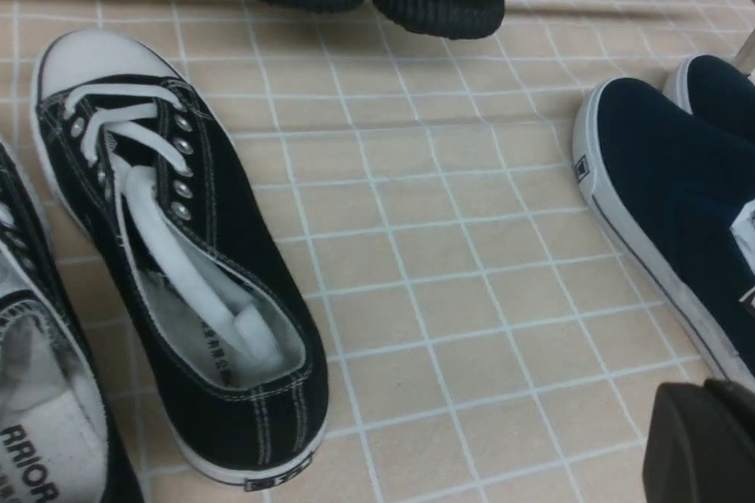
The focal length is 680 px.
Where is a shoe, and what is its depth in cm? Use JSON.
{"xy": [139, 159], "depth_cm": 30.2}
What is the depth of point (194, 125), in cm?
34.9
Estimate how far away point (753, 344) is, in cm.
36.5
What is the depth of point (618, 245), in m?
0.440
